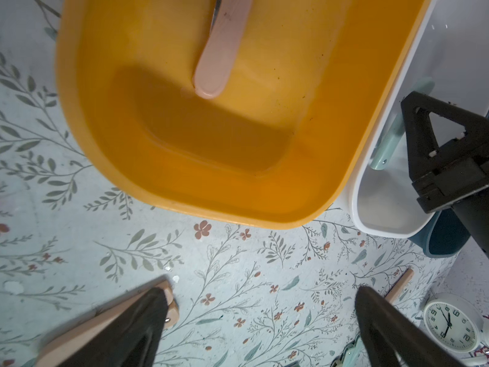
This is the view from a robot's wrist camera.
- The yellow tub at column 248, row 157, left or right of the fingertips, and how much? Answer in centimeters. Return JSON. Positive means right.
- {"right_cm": -1.5}
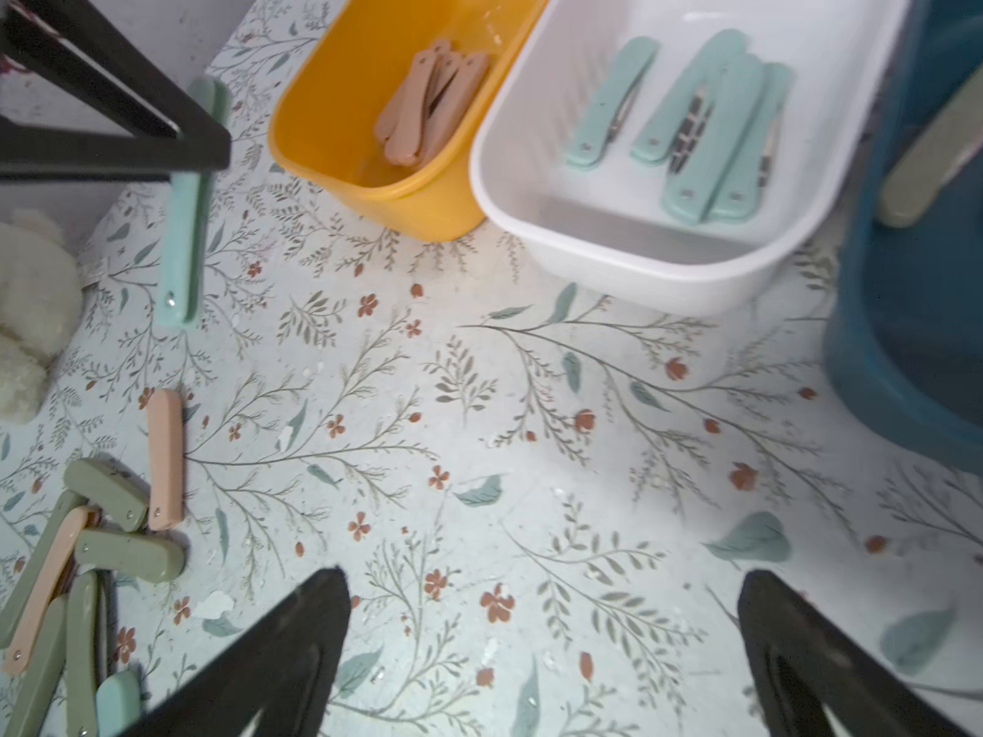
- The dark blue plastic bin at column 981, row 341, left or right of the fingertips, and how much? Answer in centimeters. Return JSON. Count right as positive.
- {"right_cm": 18.6}
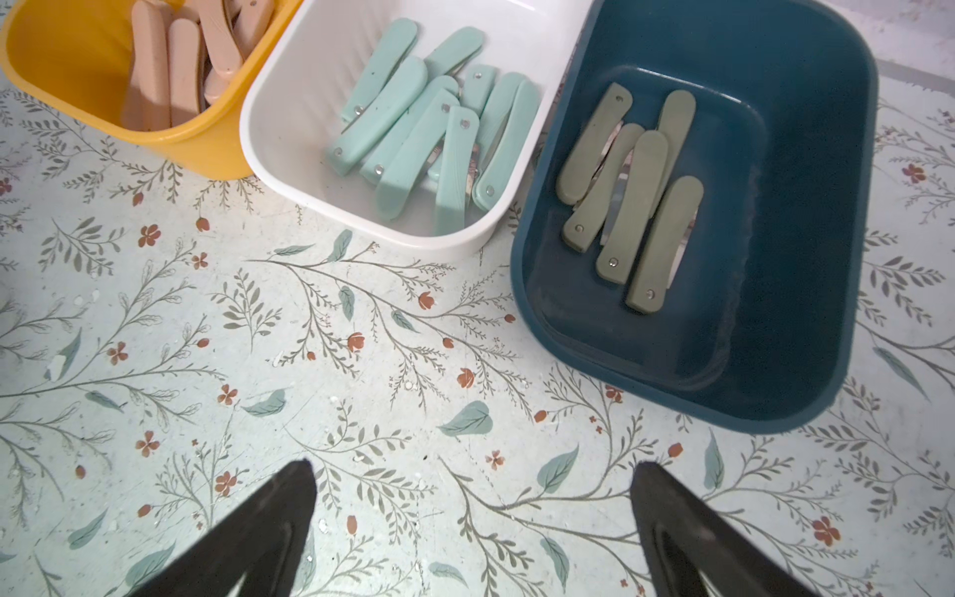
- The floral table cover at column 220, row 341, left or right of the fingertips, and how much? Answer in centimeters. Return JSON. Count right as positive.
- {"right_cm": -17.6}
